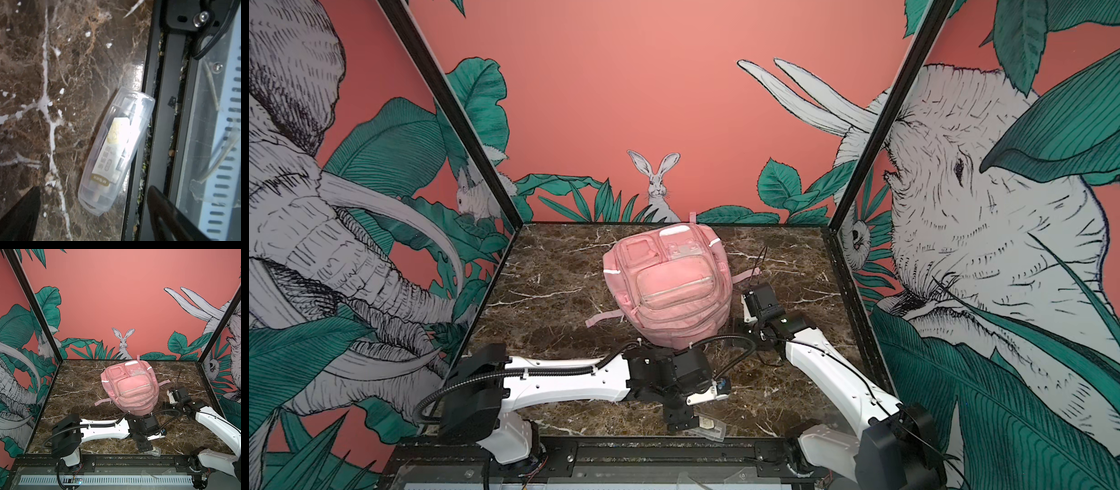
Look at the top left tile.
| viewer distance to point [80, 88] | 15 centimeters |
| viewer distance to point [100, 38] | 15 centimeters |
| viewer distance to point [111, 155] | 15 centimeters |
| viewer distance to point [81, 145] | 16 centimeters |
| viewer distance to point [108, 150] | 15 centimeters |
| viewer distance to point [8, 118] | 14 centimeters |
